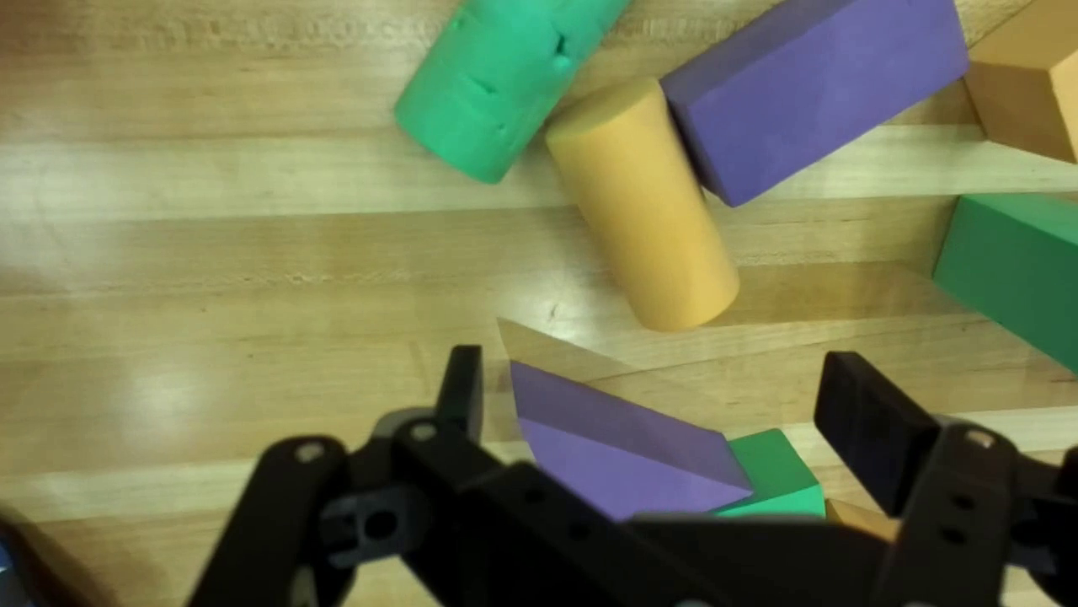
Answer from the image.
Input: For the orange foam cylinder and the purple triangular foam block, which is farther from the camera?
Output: purple triangular foam block
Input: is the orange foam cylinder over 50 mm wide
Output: no
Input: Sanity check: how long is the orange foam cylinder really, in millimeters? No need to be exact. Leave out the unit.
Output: 80
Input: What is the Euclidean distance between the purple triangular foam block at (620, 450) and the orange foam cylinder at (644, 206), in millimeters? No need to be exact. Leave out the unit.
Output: 95
